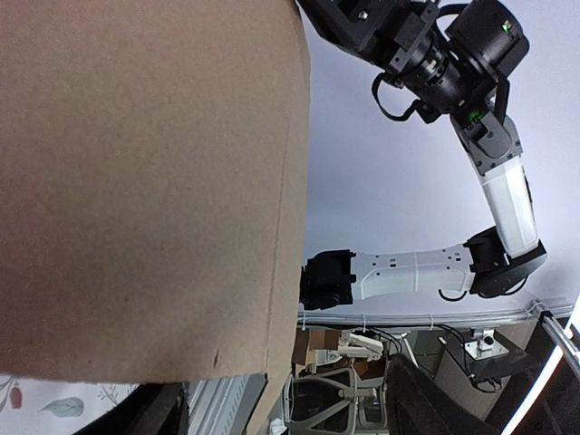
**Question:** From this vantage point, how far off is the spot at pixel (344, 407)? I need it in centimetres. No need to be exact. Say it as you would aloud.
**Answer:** one hundred thirty-seven centimetres

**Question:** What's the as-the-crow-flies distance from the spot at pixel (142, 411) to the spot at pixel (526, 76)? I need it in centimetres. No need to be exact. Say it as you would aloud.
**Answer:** seventy-nine centimetres

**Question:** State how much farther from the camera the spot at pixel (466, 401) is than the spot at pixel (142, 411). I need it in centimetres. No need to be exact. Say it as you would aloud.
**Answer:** two hundred sixty-nine centimetres

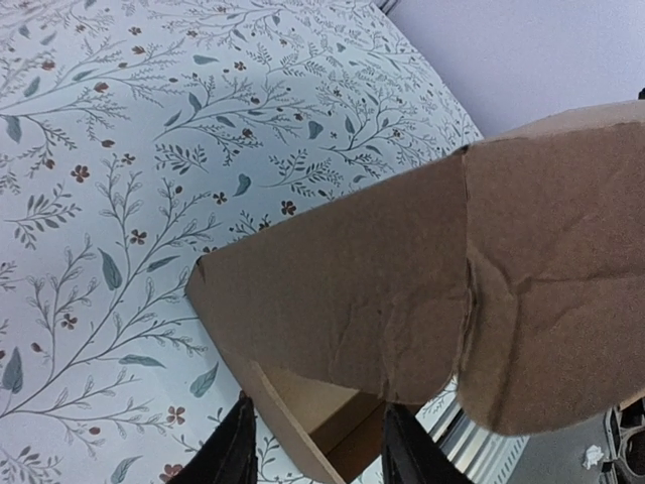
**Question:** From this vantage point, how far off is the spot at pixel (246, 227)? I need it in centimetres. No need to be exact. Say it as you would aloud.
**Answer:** thirty centimetres

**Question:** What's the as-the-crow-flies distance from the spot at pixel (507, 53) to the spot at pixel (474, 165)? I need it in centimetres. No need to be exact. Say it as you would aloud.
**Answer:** seventy-six centimetres

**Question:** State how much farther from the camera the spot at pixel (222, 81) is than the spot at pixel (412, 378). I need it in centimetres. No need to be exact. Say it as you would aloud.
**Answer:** twenty-eight centimetres

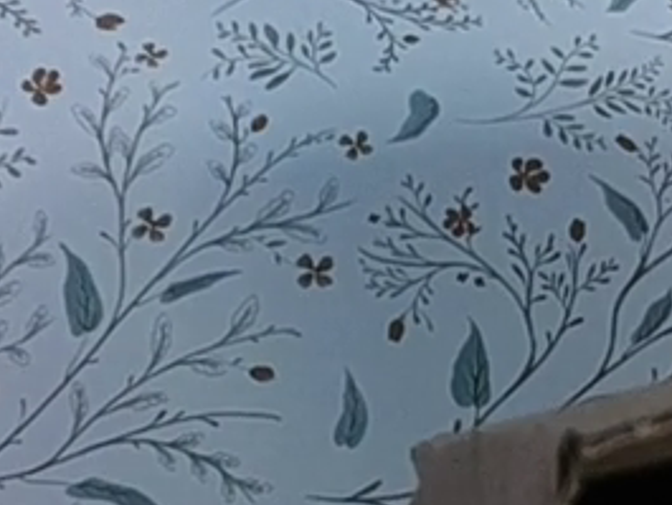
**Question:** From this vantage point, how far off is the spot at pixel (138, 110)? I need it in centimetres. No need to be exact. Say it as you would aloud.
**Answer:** thirty-three centimetres

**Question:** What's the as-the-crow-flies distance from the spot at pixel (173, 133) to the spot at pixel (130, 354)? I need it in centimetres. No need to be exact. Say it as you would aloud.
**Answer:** nine centimetres

